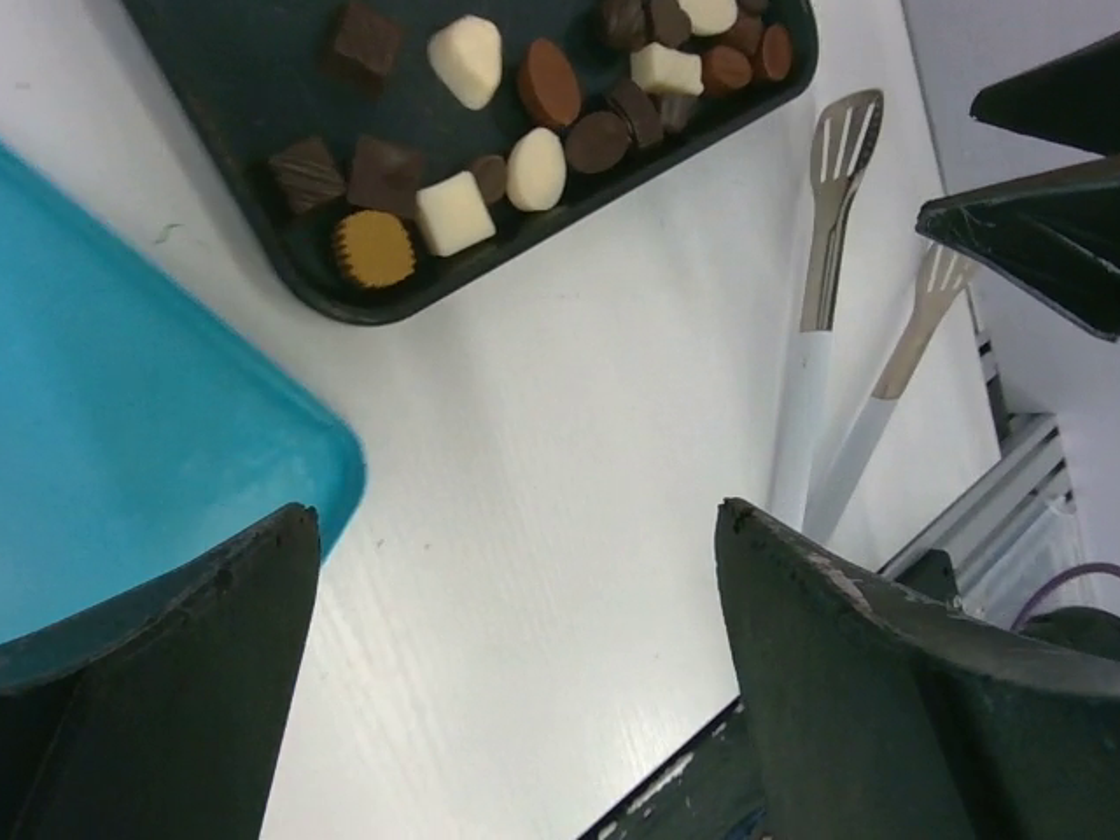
check: width of the chocolate at (303,167) < 1cm? Return a boolean.
False

Depth estimate for the black tray at (237,48), please. Use centimetres. Just the number.
27.0

depth from camera for the chocolate at (303,167)
Use centimetres. Just the number.
26.8

